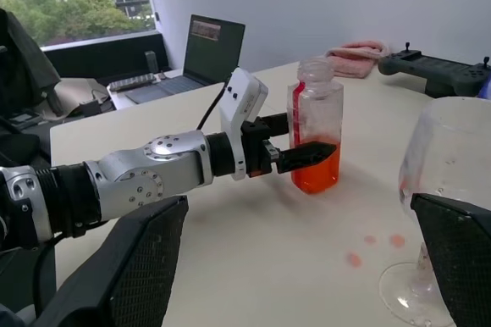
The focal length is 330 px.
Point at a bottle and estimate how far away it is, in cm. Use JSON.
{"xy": [315, 98], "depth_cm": 36.9}
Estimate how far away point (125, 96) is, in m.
1.103
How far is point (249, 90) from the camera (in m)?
0.352
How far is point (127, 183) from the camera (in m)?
0.323
